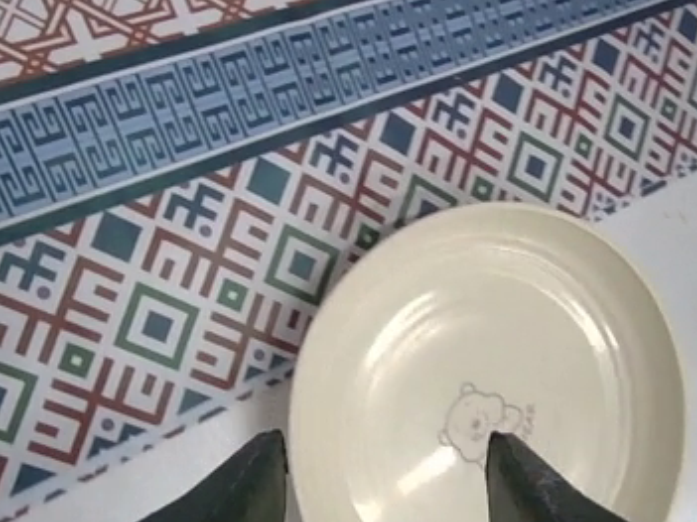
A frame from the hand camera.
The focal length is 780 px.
How far does the plate located at <493, 316> lie from the point of view of this shot? Round it. Tell me briefly.
0.35 m, roughly.
Measure the sideways offset of the patterned placemat located at <20, 276> from the jaws. Round it. Tell me briefly.
Maybe 0.13 m left.
The plate located at <493, 316>, relative to the gripper: left side or right side? Tell me briefly.
I'd say right.
Distance of the patterned placemat located at <20, 276> from the lens? Round it. Tell me briefly.
The camera is 0.27 m from the patterned placemat located at <20, 276>.
